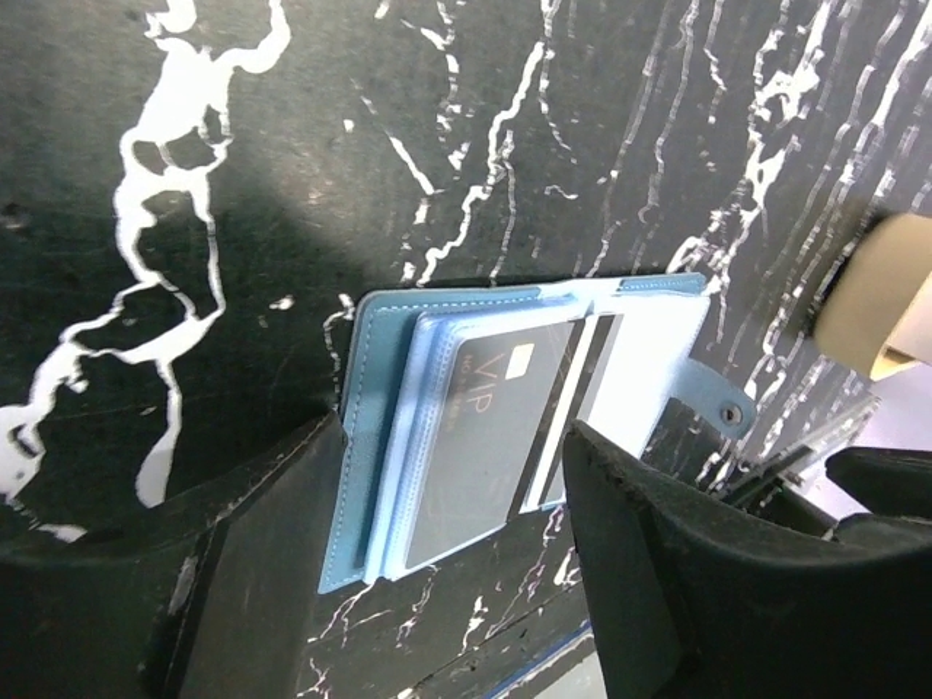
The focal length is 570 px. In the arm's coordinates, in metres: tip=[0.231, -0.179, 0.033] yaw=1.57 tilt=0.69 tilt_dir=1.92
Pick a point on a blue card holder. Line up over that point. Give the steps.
Blue card holder: at (409, 331)
Spot straight below the gripper: (428, 406)
Error right in the image ≈ 0.000 m
Error up in the image ≈ 0.020 m
Image right, in the arm's axes = (cos(yaw), sin(yaw)) = (cos(1.57), sin(1.57)) = (0.001, 1.000)
Image up, in the arm's axes = (-sin(yaw), cos(yaw)) = (-1.000, 0.001)
Move = error right * image right + error up * image up = 0.000 * (0.001, 1.000) + 0.020 * (-1.000, 0.001) = (-0.020, 0.000) m
Goal = tip + move = (0.231, -0.179) + (-0.020, 0.000) = (0.211, -0.179) m
Distance to move = sqrt((-0.020)^2 + 0.000^2) = 0.02000 m
Lined up already (within 0.02 m)? 0.02000 >= 0.02, so no
